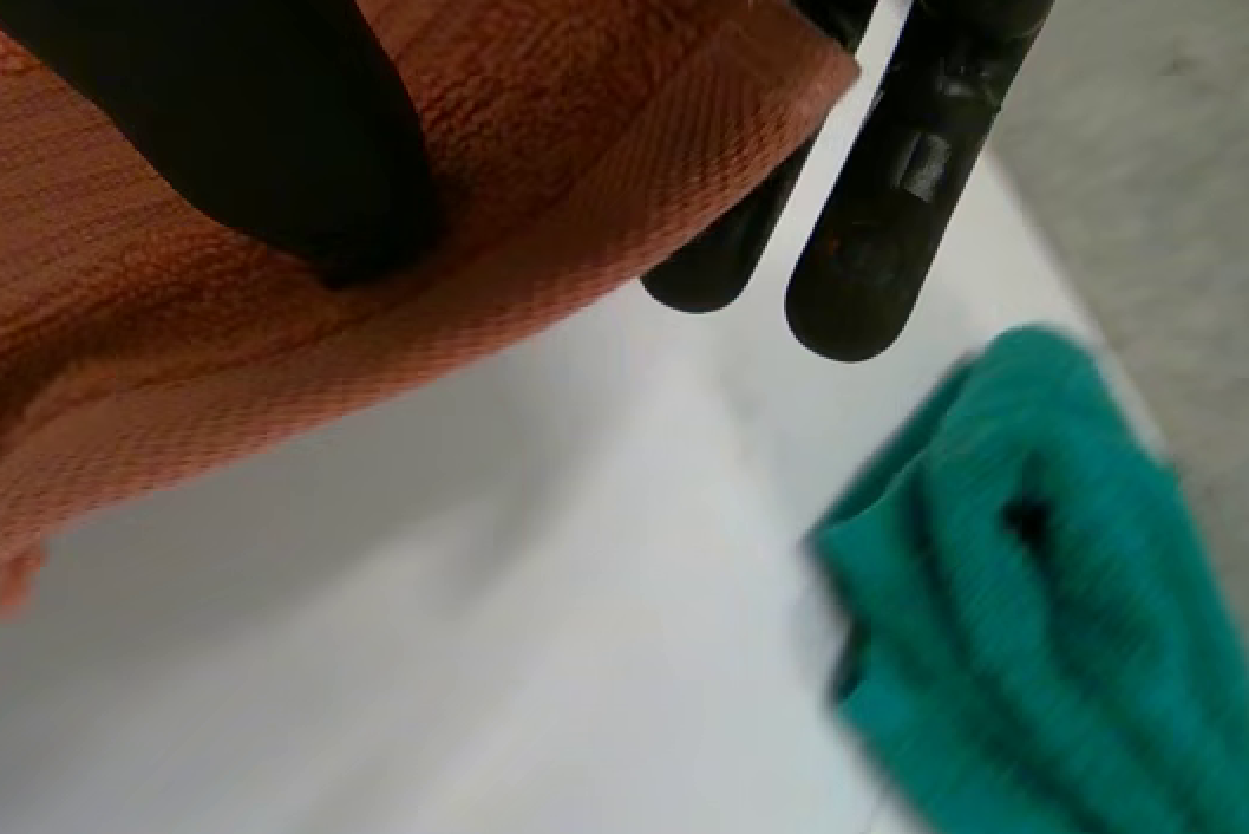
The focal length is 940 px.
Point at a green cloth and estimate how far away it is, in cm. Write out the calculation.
Pixel: (1044, 681)
Endpoints: (857, 730), (1217, 593)
Span in the image = √((1217 − 857)² + (730 − 593)²) = 385 px
Real span ≈ 9.7 cm
Distance = focal length × real span ÷ span in the image = 940 × 9.7 ÷ 385 = 23.7 cm
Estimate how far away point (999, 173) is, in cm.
57.7
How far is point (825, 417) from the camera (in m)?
0.309
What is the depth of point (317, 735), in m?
0.162
